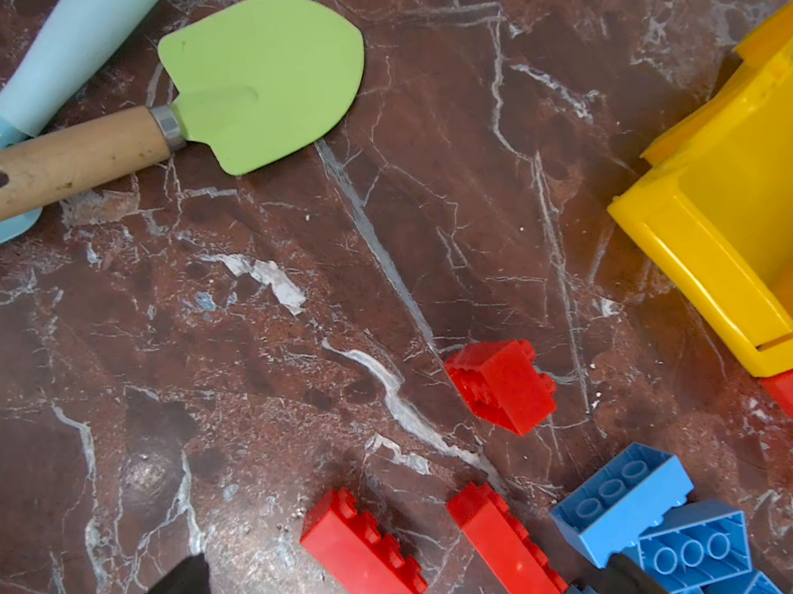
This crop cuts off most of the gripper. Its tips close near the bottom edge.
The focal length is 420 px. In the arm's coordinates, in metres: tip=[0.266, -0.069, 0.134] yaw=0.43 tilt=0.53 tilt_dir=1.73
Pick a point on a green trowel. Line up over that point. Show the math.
Green trowel: pixel (266, 83)
Where the gripper would land: (360, 455)
Gap right in the image ≈ -0.049 m
Gap up in the image ≈ 0.179 m
Image right, in the arm's axes = (cos(yaw), sin(yaw)) = (cos(0.43), sin(0.43)) = (0.909, 0.417)
Image up, in the arm's axes = (-sin(yaw), cos(yaw)) = (-0.417, 0.909)
Move = gap right * image right + gap up * image up = -0.049 * (0.909, 0.417) + 0.179 * (-0.417, 0.909) = (-0.119, 0.142) m
New position = tip + move = (0.266, -0.069) + (-0.119, 0.142) = (0.147, 0.073) m
Distance to move = sqrt((-0.119)^2 + 0.142^2) = 0.185 m
Lined up before moving (within 0.02 m)? 0.185 >= 0.02, so no
